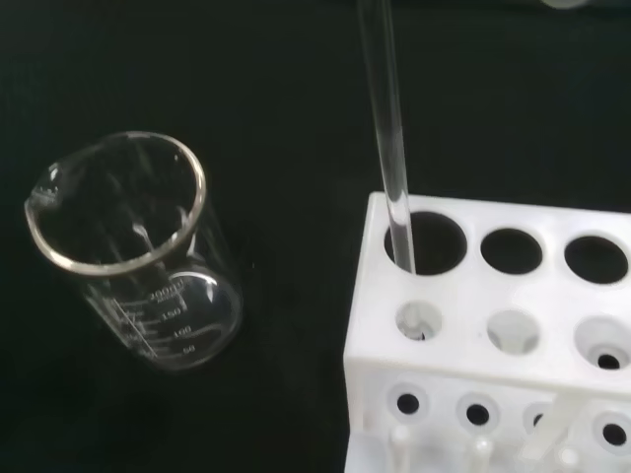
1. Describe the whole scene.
A clear glass beaker with white volume markings stands on a dark surface. To its right is a white rack with round holes of different sizes, and a long, thin piece of clear glass stands in one of the large holes.
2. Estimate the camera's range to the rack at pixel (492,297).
Around 8.1 inches.
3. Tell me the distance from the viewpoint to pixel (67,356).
Around 11.9 inches.
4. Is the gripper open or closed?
Can't tell; no gripper is visible.
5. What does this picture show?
It shows a glass beaker beside a white rack holding a slender piece of clear glass on a dark surface.
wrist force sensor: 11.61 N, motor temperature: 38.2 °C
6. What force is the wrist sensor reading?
The wrist force sensor reads 11.61 N.
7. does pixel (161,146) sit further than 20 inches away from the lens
No.
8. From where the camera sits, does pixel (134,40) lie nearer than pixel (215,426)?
No.
